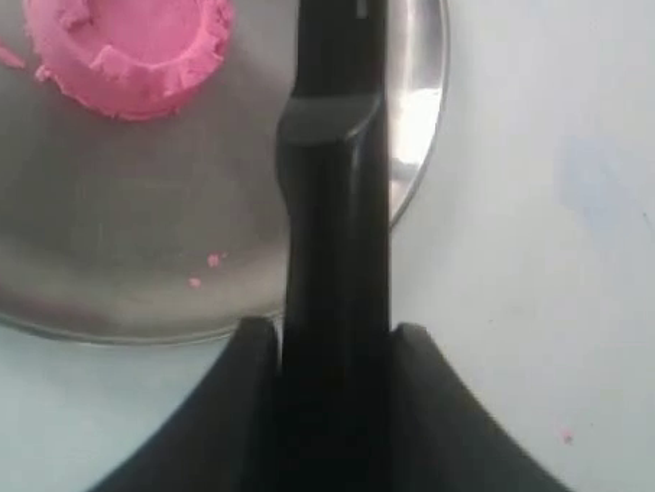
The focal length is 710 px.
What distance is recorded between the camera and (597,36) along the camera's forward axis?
0.416 meters

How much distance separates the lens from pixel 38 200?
0.874ft

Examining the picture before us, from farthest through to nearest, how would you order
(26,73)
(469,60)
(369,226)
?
(469,60), (26,73), (369,226)

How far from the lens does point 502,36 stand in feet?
1.261

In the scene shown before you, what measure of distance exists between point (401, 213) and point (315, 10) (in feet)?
0.700

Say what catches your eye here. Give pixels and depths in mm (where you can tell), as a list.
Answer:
- dough [129, 16]
- black knife [334, 119]: 114 mm

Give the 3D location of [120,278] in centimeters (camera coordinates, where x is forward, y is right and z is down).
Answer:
(27.7, -7.9, 1.2)

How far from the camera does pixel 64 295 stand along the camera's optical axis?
0.878ft

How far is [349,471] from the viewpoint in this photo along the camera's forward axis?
9.4 centimetres

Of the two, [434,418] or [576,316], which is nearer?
[434,418]

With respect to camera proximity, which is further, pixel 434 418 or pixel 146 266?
pixel 146 266

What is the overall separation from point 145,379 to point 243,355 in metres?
0.186

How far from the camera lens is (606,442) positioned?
14.52 inches

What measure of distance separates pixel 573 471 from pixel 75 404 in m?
0.238

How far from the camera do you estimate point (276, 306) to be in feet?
0.974

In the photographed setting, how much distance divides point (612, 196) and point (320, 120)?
0.327 meters

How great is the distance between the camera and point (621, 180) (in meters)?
0.405

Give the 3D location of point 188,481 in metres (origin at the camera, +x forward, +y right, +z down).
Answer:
(0.074, -0.014, 0.024)
